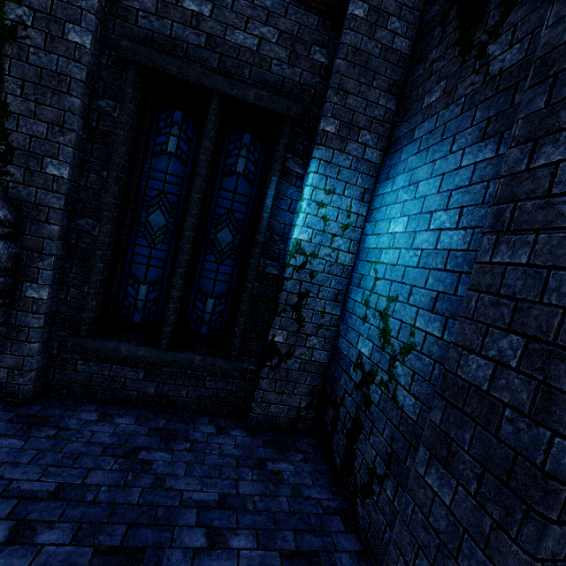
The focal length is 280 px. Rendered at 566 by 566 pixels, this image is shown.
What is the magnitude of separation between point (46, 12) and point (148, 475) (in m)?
5.12

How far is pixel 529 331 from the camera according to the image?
1480mm

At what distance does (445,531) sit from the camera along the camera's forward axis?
169 centimetres

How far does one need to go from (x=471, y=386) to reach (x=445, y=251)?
4.28 feet

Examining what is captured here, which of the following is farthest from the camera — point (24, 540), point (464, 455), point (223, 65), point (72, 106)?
point (223, 65)

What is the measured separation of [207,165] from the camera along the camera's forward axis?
12.6 feet

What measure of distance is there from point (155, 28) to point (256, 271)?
10.8 ft

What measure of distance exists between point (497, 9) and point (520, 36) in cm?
62

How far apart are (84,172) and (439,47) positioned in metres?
4.65

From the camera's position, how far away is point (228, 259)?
14.5ft

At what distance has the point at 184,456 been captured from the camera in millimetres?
3334

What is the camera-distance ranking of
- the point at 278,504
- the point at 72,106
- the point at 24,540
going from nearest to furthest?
the point at 24,540, the point at 278,504, the point at 72,106

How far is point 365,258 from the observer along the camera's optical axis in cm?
405

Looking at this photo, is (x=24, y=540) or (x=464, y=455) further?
(x=24, y=540)

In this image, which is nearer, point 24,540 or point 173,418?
point 24,540

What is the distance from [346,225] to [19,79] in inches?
165

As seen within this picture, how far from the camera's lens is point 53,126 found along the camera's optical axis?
10.7ft

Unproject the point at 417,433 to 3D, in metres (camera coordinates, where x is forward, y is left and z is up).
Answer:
(2.44, -1.16, -1.30)

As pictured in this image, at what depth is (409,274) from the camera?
9.89ft

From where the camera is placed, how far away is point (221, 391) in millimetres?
4316

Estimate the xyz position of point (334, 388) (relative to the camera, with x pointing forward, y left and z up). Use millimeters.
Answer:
(4105, -751, -1533)

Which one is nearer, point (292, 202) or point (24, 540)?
point (24, 540)

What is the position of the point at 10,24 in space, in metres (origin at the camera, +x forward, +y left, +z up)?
(3.06, 2.95, 2.80)
